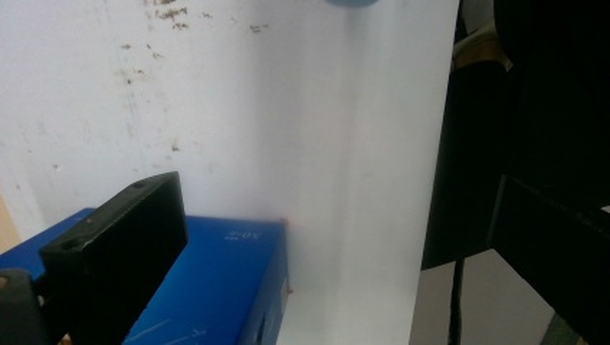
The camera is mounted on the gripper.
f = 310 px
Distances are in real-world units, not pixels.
<question>Quick check: how far is point (75, 46) from point (256, 143)? Reply in plain English.</question>
<answer>~194mm</answer>
<question>Need depth of the blue box seen at (216, 281) from the camera. Reply in plain English.</question>
<answer>I'd estimate 251mm.</answer>
<question>Tell me how far into the scene the stained mat seen at (288, 108) sits, measured from the camera. Reply in plain English.</question>
<answer>Estimated at 288mm.</answer>
<question>Give me the range from the camera to point (504, 220). Reply in plain English.</question>
<answer>The camera is 90mm from point (504, 220).</answer>
